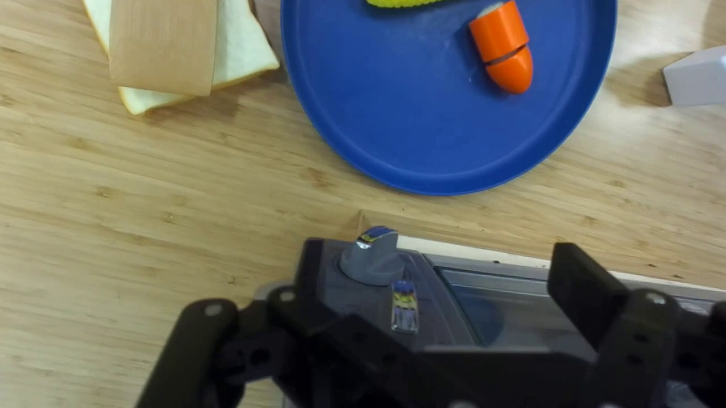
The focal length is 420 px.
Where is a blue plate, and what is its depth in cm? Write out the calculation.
Location: (412, 114)
Edge pixels: (299, 97), (593, 97)
Size in pixels = 593 - 299 = 294 px
Physical size ≈ 22.7 cm
Depth = focal length · physical size / size in pixels = 420 · 22.7 / 294 = 32.4 cm
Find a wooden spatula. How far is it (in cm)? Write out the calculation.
Location: (162, 40)
Edge pixels: (109, 47), (214, 47)
Size in pixels = 214 - 109 = 105 px
Physical size ≈ 6.2 cm
Depth = focal length · physical size / size in pixels = 420 · 6.2 / 105 = 24.8 cm
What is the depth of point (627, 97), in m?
0.340
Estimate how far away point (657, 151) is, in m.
0.354
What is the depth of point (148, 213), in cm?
31.5
